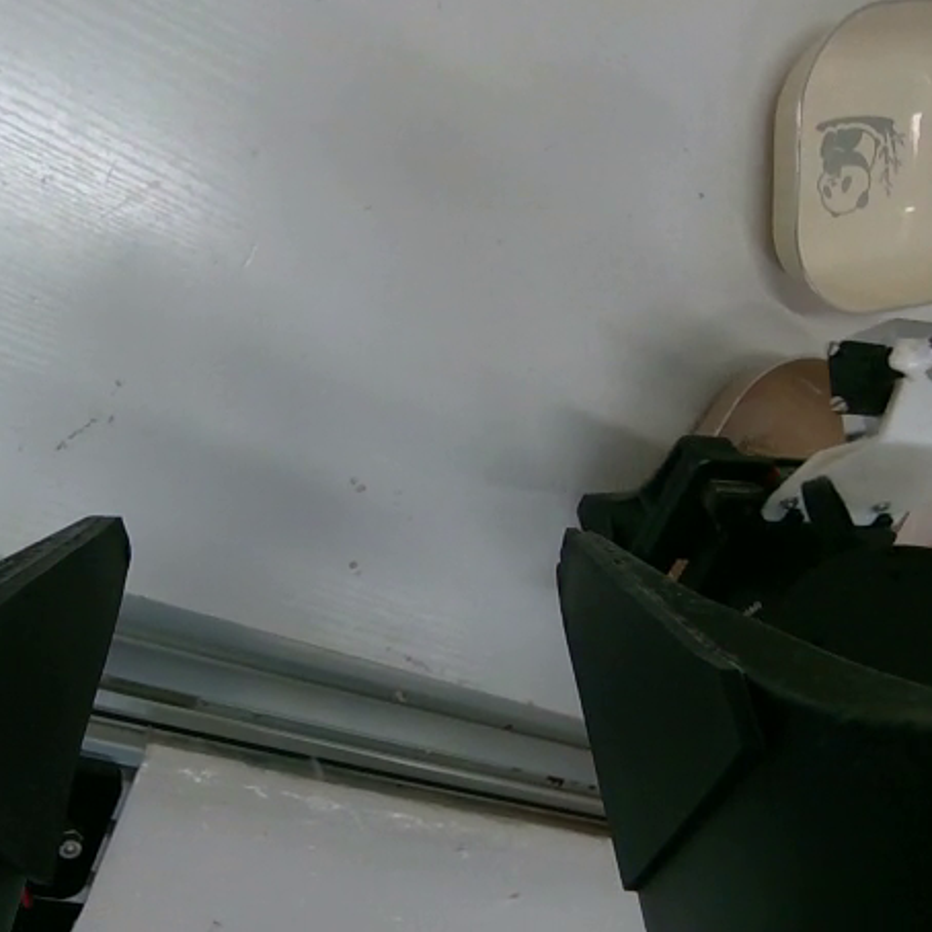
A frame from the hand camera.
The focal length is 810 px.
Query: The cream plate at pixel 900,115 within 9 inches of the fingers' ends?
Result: No
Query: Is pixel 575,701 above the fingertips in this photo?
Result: No
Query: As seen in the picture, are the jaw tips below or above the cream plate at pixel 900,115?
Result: Below
